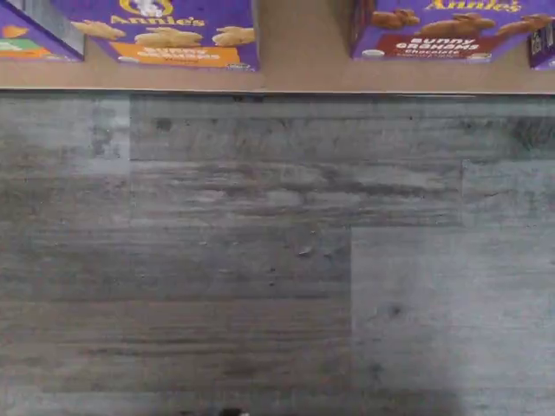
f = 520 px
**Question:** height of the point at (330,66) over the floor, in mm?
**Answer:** 68

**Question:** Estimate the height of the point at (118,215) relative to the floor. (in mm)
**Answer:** 0

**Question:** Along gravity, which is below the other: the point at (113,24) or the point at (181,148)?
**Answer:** point at (181,148)

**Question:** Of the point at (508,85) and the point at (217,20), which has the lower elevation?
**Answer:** point at (508,85)

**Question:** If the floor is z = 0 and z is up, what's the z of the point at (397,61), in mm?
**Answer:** 69

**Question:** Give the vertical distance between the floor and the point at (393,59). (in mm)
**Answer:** 75

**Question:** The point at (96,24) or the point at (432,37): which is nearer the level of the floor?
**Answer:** point at (432,37)

